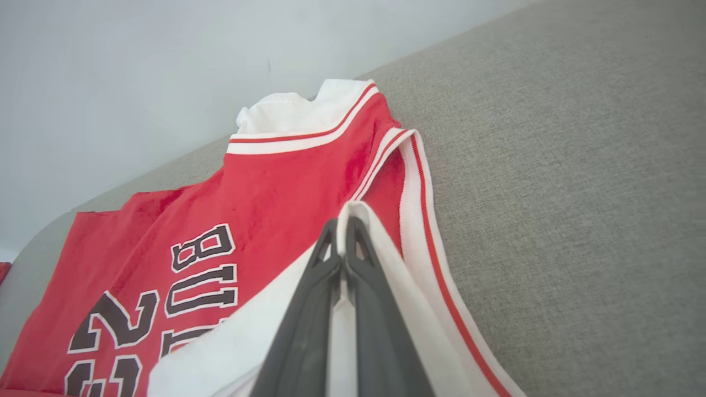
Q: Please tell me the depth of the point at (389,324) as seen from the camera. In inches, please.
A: 2.6 inches
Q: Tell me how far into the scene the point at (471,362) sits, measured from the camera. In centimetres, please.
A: 11.1 centimetres
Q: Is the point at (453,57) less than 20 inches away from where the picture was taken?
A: yes
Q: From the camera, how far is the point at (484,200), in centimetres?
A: 15.0 centimetres
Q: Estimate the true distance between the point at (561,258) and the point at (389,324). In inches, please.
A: 4.1 inches
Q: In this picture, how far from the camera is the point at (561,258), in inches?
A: 4.8 inches
